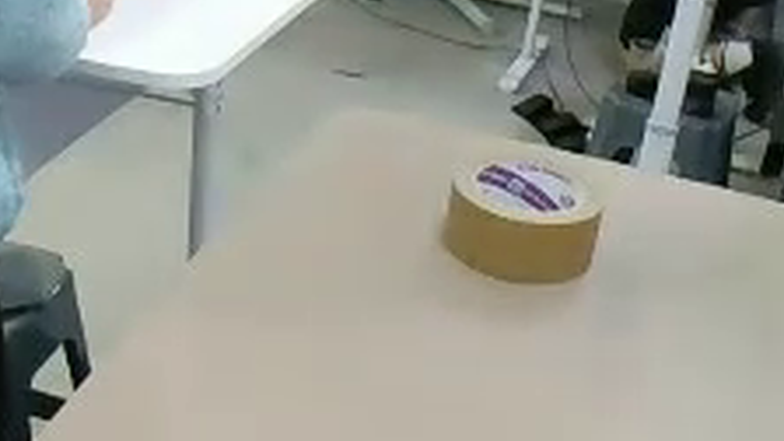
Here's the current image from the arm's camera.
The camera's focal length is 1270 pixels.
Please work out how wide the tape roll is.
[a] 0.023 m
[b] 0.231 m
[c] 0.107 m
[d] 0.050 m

c

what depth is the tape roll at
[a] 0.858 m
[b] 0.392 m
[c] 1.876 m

a

